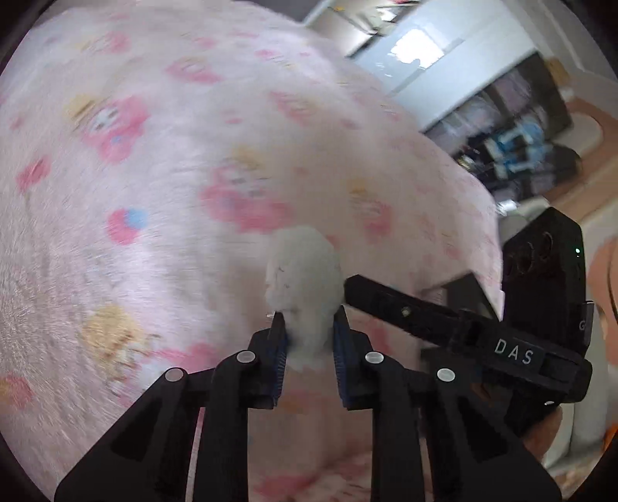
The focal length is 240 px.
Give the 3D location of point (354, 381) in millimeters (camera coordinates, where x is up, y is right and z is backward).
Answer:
(-43, 16, -72)

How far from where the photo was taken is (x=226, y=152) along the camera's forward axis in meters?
0.221

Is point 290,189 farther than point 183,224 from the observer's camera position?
Yes

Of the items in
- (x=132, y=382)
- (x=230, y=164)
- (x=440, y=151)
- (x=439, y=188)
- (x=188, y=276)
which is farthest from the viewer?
(x=440, y=151)

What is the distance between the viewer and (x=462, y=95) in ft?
4.107

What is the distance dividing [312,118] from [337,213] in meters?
0.182

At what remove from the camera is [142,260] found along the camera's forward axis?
142 millimetres

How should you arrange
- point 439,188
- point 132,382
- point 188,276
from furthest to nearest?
point 439,188
point 188,276
point 132,382

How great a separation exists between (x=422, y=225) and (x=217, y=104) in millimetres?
419

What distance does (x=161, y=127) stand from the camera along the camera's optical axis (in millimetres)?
182

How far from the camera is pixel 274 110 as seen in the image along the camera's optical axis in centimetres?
29.6

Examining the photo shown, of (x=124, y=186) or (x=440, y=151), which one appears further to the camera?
(x=440, y=151)

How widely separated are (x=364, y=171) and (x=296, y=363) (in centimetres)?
34.0

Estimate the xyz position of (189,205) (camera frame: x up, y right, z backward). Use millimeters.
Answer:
(41, -99, -179)

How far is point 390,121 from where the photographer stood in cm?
61.2

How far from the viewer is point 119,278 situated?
127mm

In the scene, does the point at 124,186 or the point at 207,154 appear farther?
the point at 207,154

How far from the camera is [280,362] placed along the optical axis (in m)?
0.087

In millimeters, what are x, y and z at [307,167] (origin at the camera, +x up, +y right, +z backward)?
(111, 0, -290)

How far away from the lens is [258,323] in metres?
0.179

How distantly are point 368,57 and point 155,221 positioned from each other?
2045 millimetres

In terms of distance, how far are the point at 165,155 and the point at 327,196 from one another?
0.195m

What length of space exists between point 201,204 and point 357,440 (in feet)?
0.887
